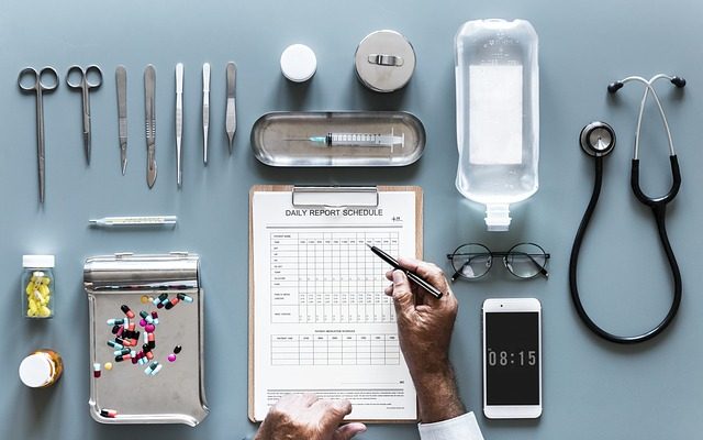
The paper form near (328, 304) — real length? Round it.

About 0.3 m

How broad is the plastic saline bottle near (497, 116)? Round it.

About 0.1 m

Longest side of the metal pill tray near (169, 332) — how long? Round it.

About 0.2 m

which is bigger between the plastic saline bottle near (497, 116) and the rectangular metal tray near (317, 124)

The plastic saline bottle

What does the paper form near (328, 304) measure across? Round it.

About 0.2 m

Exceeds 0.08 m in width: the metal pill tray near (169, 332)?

Yes

